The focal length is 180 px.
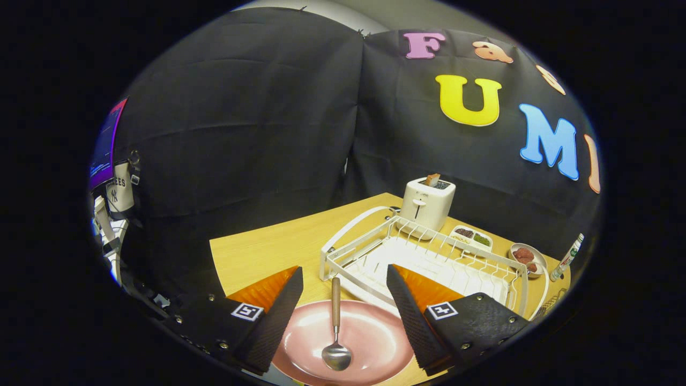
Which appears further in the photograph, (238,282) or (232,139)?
(232,139)

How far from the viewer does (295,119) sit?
694 mm

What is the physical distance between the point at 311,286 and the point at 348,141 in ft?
2.853

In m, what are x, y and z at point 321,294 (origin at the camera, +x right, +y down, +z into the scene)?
(-0.046, 0.186, 0.258)

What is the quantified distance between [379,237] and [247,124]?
0.686m

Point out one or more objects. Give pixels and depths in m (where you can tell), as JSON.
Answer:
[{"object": "tube", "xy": [567, 258]}, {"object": "small two-part dish", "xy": [471, 237], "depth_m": 0.456}, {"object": "wire basket", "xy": [552, 303]}, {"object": "wooden table", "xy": [257, 257], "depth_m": 0.324}, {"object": "spoon", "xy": [336, 332]}, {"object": "white toaster", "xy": [427, 202], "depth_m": 0.414}]

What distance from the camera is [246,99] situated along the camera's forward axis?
0.509 meters

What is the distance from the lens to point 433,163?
70.0cm

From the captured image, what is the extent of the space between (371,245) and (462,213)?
51.1 cm

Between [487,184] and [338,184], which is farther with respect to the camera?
[338,184]

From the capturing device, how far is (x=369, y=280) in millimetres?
300

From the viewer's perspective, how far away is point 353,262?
33.7 centimetres

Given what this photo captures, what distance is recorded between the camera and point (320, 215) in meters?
0.542

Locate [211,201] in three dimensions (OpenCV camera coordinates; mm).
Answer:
(-575, 9, 581)

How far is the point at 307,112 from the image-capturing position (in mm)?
718

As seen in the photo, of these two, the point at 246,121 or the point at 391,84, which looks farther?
the point at 391,84

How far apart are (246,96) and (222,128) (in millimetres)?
181

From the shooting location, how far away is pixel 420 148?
72.7 centimetres
